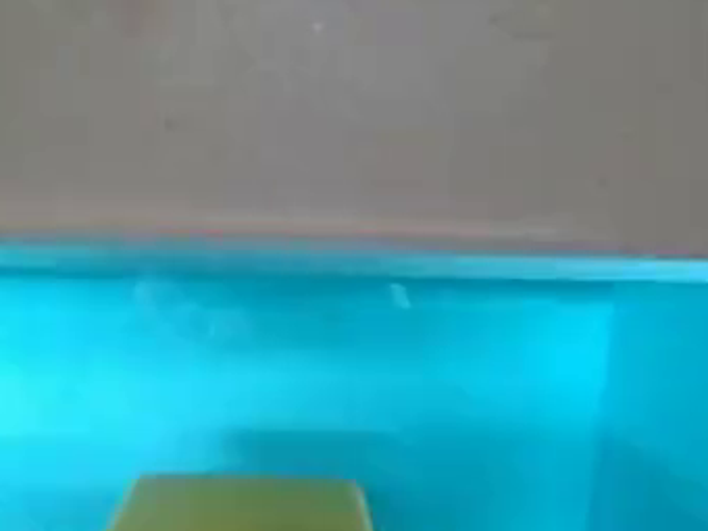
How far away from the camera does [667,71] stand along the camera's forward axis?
236 millimetres

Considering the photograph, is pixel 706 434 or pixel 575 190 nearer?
pixel 706 434

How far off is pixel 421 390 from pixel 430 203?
0.056 m

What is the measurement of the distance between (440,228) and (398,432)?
6.2 cm

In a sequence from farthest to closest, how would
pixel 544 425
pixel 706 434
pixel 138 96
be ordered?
pixel 544 425 > pixel 138 96 > pixel 706 434

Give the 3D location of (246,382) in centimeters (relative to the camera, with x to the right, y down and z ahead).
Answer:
(-3.2, 3.5, 23.7)

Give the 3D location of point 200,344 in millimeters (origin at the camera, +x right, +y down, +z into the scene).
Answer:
(-45, 23, 234)

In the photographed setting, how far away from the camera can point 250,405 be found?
238 mm

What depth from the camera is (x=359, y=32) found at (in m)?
0.228

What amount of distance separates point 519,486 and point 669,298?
7.4 centimetres

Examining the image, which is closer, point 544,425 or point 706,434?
point 706,434

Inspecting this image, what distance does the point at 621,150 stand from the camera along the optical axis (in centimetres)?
23.8

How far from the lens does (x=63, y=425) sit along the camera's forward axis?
0.768 ft

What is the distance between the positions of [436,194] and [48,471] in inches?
5.61

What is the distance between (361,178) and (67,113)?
0.085 meters

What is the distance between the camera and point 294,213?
9.15 inches

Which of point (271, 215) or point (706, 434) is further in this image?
point (271, 215)

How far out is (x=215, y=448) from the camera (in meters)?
0.239

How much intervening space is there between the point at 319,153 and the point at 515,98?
0.057 meters

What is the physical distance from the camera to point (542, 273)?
13.7cm

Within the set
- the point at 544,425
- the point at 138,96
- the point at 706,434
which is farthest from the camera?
the point at 544,425

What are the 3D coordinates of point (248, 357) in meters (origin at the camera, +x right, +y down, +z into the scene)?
(-0.031, 0.027, 0.236)

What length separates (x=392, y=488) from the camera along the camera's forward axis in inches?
9.65
